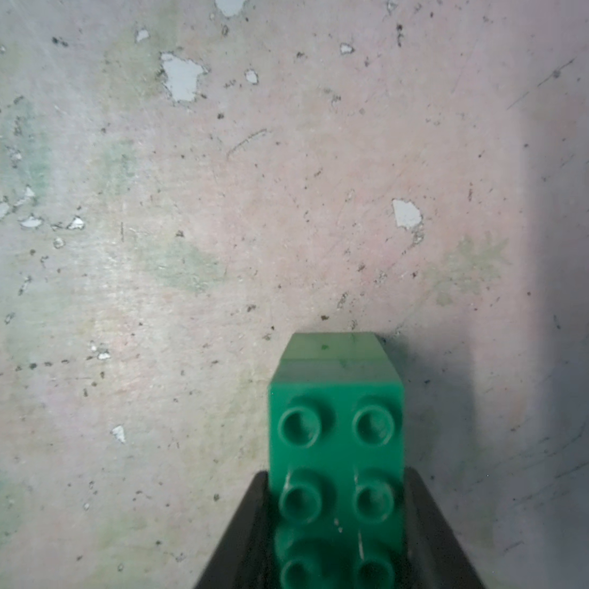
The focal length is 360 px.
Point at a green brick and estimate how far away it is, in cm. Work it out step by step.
Position in the image: (334, 390)
Endpoints: (269, 461), (403, 461)
Apparent span = 403 - 269 = 134 px
Physical span ~ 3.0 cm
Depth = focal length * physical span / apparent span = 360 * 3.0 / 134 = 8.1 cm
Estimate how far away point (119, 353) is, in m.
0.138
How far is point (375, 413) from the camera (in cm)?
8.1
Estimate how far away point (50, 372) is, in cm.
13.8
